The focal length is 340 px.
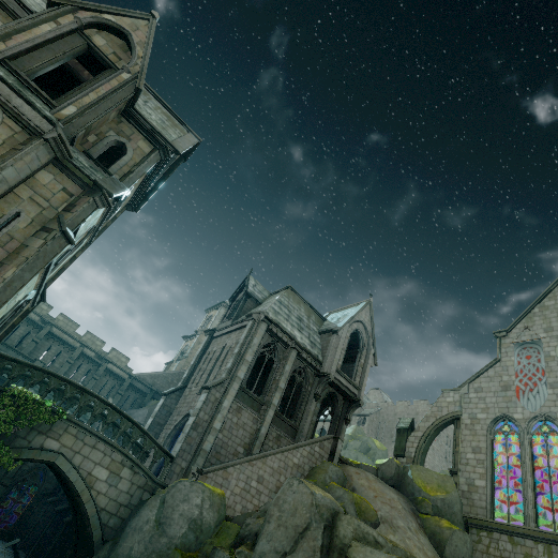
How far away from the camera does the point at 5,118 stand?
11.6 metres

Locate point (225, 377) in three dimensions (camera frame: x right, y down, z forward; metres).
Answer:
(-3.43, 6.33, 21.18)

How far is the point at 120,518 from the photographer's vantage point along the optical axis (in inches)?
506

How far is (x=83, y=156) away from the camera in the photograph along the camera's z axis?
1419 centimetres

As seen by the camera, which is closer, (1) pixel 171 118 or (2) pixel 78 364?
(1) pixel 171 118

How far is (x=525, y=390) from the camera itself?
79.5 feet

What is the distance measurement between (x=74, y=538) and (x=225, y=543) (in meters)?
7.55

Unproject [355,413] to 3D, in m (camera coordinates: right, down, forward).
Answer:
(13.51, 24.45, 60.68)

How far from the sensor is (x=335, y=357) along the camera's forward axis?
88.6ft

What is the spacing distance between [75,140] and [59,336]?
24629 millimetres

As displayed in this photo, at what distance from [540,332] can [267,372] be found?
2161 cm

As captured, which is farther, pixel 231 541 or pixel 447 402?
pixel 447 402

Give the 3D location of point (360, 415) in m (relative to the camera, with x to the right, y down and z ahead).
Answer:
(14.24, 24.25, 59.76)

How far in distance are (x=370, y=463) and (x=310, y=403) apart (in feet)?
81.1

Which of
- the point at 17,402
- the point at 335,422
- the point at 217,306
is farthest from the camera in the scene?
the point at 217,306

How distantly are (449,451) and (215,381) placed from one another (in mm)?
49974

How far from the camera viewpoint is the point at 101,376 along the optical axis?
1301 inches

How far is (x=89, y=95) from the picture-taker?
45.6ft

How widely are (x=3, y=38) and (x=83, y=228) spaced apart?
6.95 m

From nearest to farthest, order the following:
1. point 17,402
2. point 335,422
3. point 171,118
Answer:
point 17,402 < point 171,118 < point 335,422

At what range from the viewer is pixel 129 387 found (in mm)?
34377

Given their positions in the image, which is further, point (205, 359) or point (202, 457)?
point (205, 359)

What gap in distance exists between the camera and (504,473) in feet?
87.6
